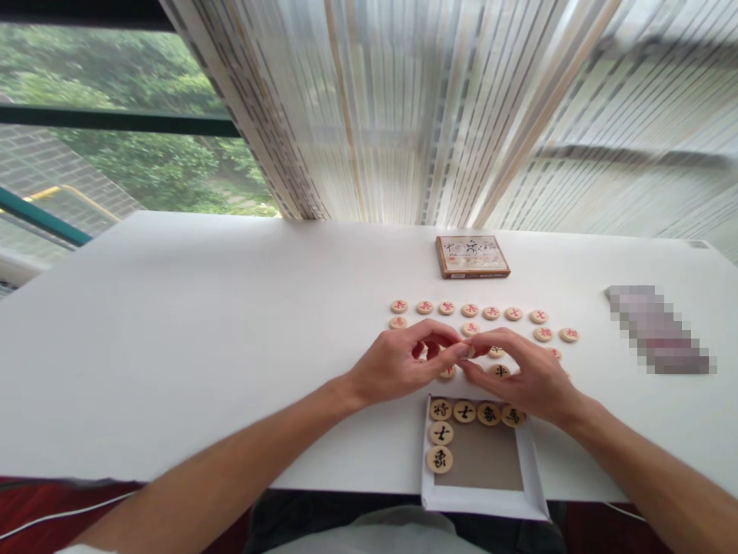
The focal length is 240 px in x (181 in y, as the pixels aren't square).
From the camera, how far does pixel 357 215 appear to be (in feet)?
1.700

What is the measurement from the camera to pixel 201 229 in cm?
53.8

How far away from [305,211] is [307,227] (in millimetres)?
44

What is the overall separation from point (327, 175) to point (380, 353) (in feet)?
1.347

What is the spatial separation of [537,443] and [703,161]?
2.034 ft

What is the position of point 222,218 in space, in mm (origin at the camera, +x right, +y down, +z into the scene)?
(-293, -163, 570)

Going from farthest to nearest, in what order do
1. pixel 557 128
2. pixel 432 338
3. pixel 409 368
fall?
pixel 557 128
pixel 432 338
pixel 409 368

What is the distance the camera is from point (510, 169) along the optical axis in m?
0.335

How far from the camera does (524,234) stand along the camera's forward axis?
50.6cm

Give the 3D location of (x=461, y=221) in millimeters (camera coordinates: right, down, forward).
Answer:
(194, -153, 469)

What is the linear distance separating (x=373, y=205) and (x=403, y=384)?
0.423 meters

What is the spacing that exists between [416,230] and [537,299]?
29.6 cm

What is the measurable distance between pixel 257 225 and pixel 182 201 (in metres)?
10.799

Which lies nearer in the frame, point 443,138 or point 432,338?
point 432,338

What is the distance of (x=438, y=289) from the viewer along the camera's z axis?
0.382 m

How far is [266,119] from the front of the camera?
1.114 ft

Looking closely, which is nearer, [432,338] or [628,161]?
[432,338]

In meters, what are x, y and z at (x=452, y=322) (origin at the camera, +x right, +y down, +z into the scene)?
(0.126, 0.089, 0.342)

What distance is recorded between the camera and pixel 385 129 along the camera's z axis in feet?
1.140

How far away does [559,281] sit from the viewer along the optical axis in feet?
1.180

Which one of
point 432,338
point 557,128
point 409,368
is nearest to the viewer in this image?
point 409,368

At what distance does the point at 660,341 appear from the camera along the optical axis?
0.830 feet
